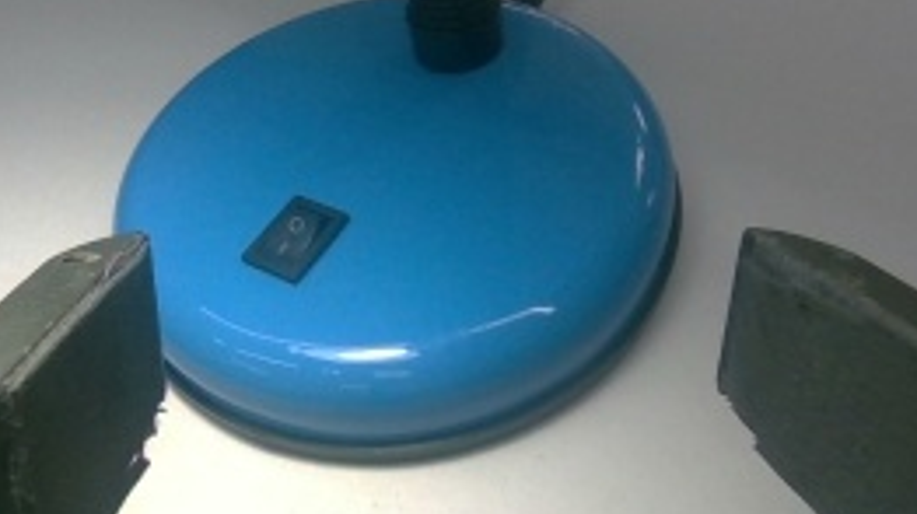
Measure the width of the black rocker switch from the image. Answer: Roughly 21mm.
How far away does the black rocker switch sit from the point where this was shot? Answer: Roughly 168mm.
